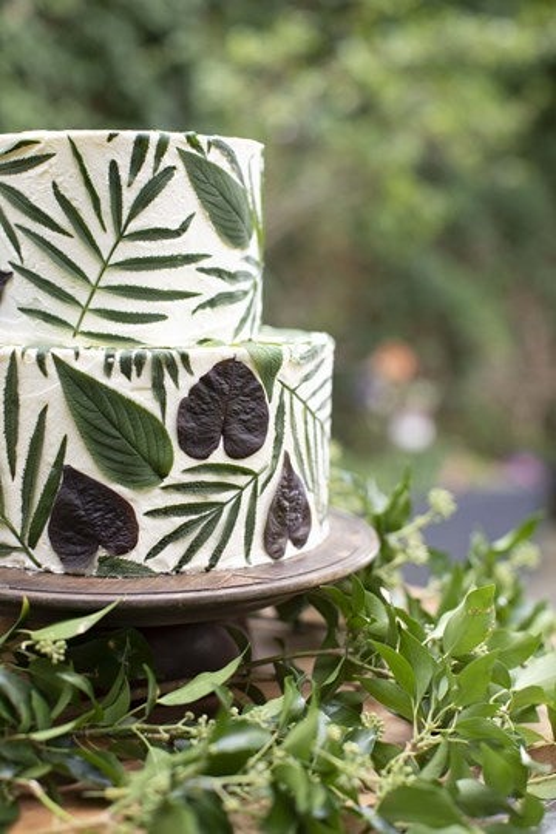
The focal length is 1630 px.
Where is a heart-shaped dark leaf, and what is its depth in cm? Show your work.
Position in the image: (90, 522)
Edges: (77, 470), (91, 572)
Span in the image = sqrt((91 - 77)^2 + (572 - 470)^2) = 103 px
Actual span ≈ 4.5 cm
Distance from the camera = focal length * actual span / span in the image = 1630 * 4.5 / 103 = 71.2 cm
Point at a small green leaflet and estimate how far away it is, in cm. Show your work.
Position in the image: (116, 430)
Edges: (53, 354), (162, 479)
Span in the image = sqrt((162 - 53)^2 + (479 - 354)^2) = 166 px
Actual span ≈ 7.3 cm
Distance from the camera = focal length * actual span / span in the image = 1630 * 7.3 / 166 = 71.7 cm
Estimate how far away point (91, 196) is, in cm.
72.8
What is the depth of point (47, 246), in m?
0.735
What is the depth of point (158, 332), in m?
0.741
